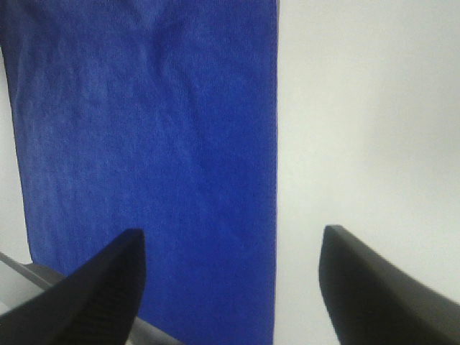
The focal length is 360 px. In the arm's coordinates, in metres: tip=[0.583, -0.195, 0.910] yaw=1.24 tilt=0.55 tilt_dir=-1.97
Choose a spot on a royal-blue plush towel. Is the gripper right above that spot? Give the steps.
Royal-blue plush towel: pixel (142, 98)
Spot straight below the gripper: (346, 141)
Offset right in the picture: about -0.180 m
Offset up in the picture: about 0.014 m
Picture right, in the arm's axes = (cos(yaw), sin(yaw)) = (cos(1.24), sin(1.24)) = (0.325, 0.946)
Picture up, in the arm's axes = (-sin(yaw), cos(yaw)) = (-0.946, 0.325)
Move = offset right * picture right + offset up * picture up = -0.180 * (0.325, 0.946) + 0.014 * (-0.946, 0.325) = (-0.072, -0.166) m
Goal = tip + move = (0.583, -0.195) + (-0.072, -0.166) = (0.511, -0.361) m
Distance to move = sqrt((-0.072)^2 + (-0.166)^2) = 0.181 m
Lined up (within 0.02 m)? 0.181 >= 0.02, so no
